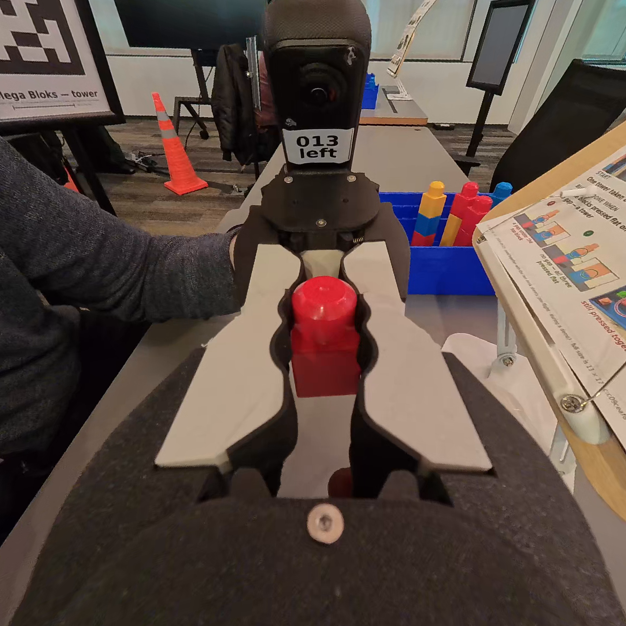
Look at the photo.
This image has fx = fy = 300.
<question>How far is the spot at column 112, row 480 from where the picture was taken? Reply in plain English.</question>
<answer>The camera's distance to the spot at column 112, row 480 comes out to 59 millimeters.</answer>
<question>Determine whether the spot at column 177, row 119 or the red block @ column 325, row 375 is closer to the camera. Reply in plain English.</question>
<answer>Between the spot at column 177, row 119 and the red block @ column 325, row 375, the one more in the foreground is the red block @ column 325, row 375.</answer>
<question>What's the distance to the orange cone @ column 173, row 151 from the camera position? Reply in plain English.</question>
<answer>In this image, the depth of the orange cone @ column 173, row 151 is roughly 2556 millimeters.</answer>
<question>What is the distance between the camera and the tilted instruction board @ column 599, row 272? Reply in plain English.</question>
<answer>The range from the camera to the tilted instruction board @ column 599, row 272 is 210 millimeters.</answer>
